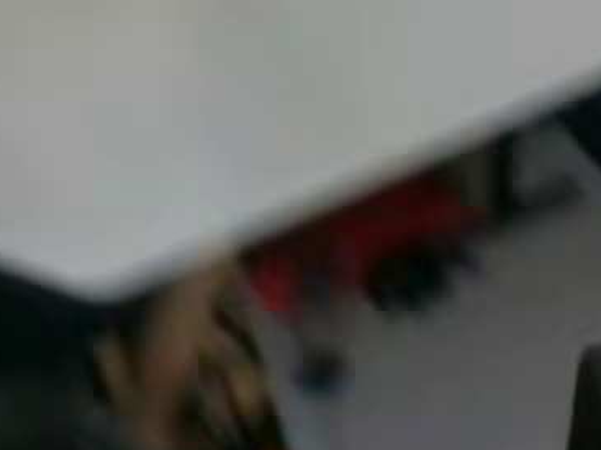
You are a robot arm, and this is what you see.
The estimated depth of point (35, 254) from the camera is 26.8 in.
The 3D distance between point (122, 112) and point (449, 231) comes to 37.5 in.
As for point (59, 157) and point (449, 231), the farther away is point (449, 231).
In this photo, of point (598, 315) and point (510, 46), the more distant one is point (598, 315).
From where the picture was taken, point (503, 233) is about 58.8 in away.
